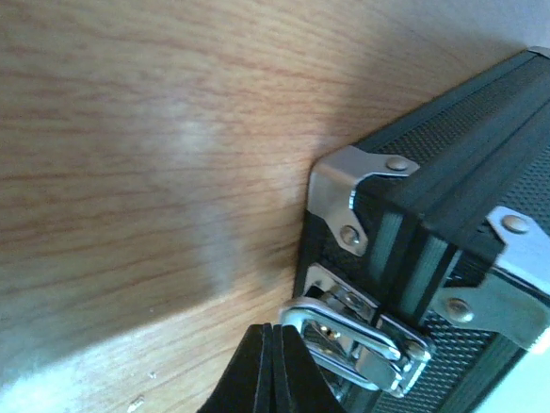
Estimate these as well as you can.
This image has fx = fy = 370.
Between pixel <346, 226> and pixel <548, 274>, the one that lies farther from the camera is pixel <346, 226>.
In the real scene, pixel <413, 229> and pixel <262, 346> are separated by 4.4 cm, point to point.
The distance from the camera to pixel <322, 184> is 10.0 cm.
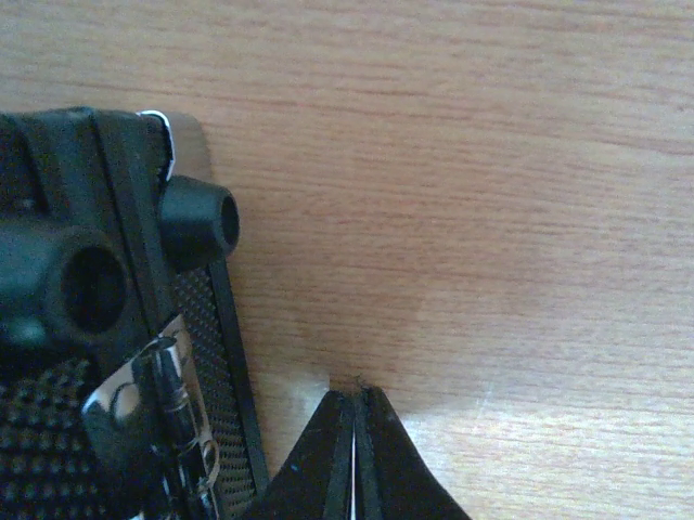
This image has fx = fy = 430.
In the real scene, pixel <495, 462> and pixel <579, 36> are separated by 8.9 cm, point to point.
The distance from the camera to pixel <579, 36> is 6.9 cm.
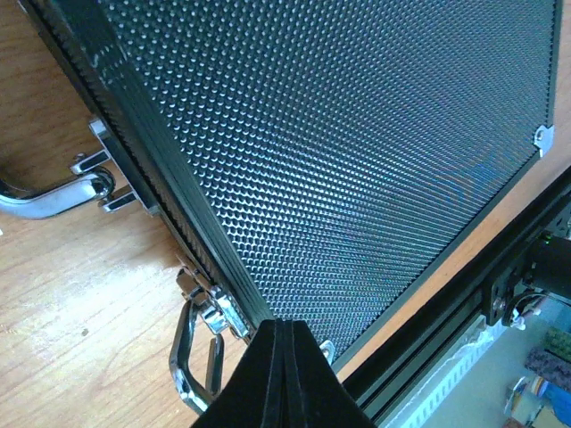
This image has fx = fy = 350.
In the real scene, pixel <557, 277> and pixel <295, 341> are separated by 40.9 cm, point to point.
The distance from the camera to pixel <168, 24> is 9.2 cm.
